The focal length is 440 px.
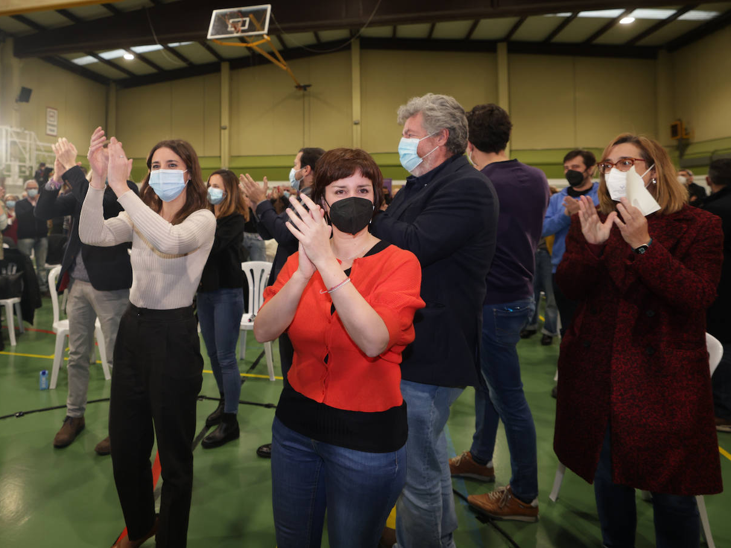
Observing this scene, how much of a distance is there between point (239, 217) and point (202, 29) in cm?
878

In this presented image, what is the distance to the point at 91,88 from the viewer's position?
14.2 meters

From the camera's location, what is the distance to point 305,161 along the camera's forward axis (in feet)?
7.58

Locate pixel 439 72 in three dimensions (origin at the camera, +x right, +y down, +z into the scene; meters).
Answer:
(2.14, -5.88, 12.97)

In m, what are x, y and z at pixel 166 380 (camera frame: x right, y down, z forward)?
(-0.80, 0.43, 1.75)

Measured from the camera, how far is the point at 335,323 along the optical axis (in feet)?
3.81

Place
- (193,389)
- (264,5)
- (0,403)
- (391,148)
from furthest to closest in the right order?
(391,148), (264,5), (0,403), (193,389)

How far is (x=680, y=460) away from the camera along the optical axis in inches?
58.7

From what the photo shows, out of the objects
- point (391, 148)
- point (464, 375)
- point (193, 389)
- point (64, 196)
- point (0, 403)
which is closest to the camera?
point (464, 375)

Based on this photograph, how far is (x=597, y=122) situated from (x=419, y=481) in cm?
1405

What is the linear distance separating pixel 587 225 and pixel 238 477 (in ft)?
7.33

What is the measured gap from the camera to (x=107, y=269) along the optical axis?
2.74m

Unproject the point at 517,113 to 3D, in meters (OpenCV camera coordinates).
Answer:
(4.42, -4.68, 13.07)

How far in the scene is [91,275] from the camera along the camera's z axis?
271 cm

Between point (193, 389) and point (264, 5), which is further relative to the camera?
point (264, 5)

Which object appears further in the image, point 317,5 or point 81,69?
point 81,69

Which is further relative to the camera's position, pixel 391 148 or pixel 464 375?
pixel 391 148

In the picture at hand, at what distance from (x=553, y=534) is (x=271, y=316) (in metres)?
1.84

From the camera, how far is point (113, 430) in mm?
1758

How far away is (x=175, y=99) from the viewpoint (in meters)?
14.5

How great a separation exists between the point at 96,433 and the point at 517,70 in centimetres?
1357

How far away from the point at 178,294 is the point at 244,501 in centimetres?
122

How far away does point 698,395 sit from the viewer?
1.52m
